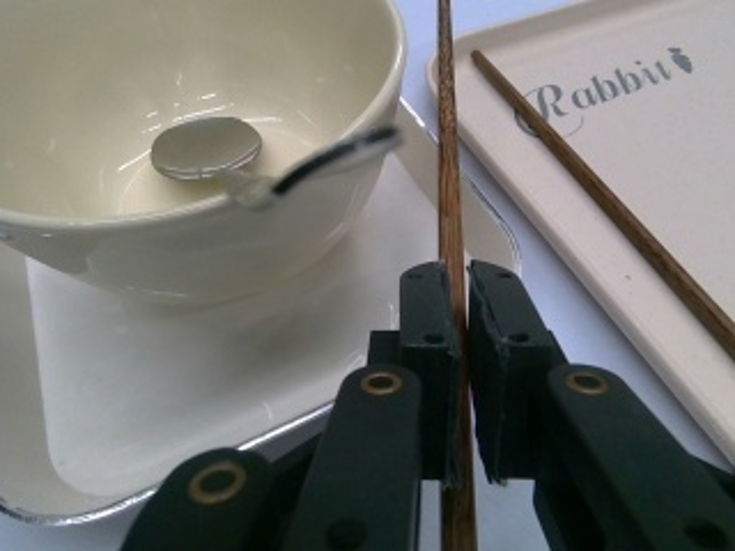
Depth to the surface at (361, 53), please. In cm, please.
15.1 cm from the camera.
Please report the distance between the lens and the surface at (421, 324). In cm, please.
8.2 cm.
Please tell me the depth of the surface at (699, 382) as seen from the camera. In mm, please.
That's 136 mm.
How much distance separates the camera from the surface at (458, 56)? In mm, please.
Roughly 224 mm from the viewpoint.
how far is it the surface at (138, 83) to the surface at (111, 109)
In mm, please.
About 13 mm apart.
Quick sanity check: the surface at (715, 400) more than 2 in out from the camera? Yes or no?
yes
